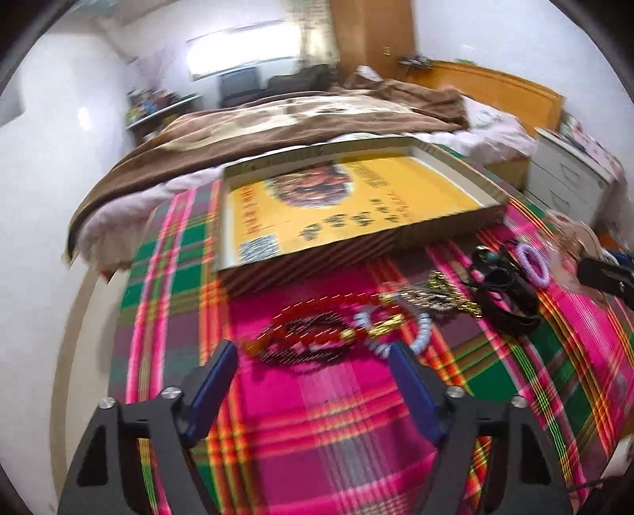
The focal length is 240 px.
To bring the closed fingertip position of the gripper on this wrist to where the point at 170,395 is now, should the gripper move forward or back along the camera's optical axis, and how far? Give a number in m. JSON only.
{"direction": "back", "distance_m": 0.063}

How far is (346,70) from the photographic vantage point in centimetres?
173.9

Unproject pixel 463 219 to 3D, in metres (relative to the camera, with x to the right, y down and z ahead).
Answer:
(0.144, -0.056, 0.200)

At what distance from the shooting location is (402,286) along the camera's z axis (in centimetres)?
18.7

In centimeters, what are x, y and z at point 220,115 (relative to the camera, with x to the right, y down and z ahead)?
(-48.3, -83.0, 98.3)

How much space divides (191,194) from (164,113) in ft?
7.68

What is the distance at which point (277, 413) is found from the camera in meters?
0.13

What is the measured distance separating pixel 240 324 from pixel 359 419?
110mm

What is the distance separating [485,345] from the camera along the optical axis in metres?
0.14

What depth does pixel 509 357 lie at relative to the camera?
131mm

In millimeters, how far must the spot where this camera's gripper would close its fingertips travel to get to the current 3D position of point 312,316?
40

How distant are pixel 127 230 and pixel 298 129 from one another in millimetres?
596

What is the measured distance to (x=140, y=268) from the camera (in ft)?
0.78

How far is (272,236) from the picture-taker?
0.790ft

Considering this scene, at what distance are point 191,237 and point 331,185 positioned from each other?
0.19 metres

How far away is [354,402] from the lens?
13.2cm

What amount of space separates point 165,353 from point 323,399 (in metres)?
0.13

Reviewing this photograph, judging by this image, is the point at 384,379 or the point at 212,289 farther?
the point at 212,289

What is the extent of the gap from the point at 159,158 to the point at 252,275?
72.1cm

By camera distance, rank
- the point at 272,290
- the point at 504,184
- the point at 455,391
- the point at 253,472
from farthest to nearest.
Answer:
the point at 504,184 > the point at 272,290 > the point at 253,472 > the point at 455,391

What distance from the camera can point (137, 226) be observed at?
49.3 centimetres

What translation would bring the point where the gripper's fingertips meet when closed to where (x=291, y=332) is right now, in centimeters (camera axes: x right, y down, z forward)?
(-1.5, 0.2, 2.9)

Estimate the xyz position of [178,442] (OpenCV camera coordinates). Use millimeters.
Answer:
(-38, 47, 49)

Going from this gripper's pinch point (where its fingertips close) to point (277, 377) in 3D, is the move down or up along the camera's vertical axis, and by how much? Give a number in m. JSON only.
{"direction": "down", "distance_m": 0.030}

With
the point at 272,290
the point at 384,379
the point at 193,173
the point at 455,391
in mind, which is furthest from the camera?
the point at 193,173

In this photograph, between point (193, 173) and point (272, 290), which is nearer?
point (272, 290)

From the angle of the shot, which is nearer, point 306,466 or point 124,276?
point 306,466
